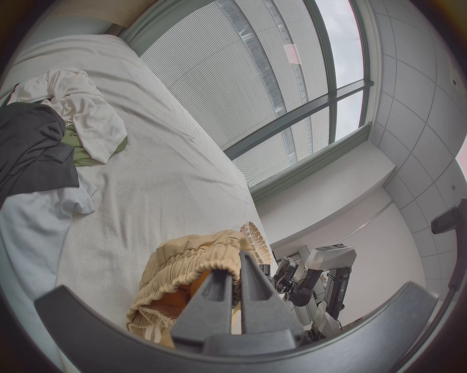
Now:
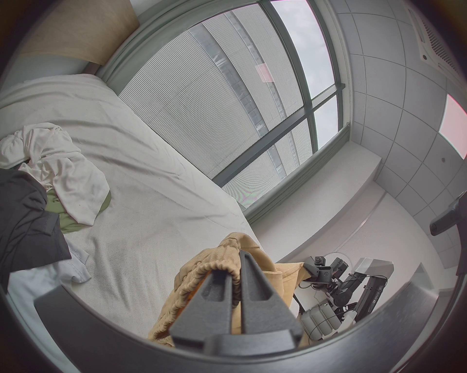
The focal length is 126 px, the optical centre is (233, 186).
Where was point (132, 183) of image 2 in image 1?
[148, 135]
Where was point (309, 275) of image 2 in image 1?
moved
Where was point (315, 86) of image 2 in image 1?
[343, 77]
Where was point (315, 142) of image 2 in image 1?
[333, 133]
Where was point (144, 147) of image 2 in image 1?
[162, 106]
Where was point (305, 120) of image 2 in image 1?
[327, 108]
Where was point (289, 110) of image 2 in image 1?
[312, 96]
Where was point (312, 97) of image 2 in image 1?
[338, 87]
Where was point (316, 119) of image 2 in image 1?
[338, 109]
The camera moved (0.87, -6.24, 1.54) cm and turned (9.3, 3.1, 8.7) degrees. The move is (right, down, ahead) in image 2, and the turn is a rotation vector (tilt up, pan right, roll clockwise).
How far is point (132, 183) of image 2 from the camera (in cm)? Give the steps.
Match in image 1: (148, 135)
Lens distortion: too large to triangulate
Depth ≈ 36.5 cm
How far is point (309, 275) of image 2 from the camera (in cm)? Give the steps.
Match in image 1: it moved, so can't triangulate
Depth ≈ 27.5 cm
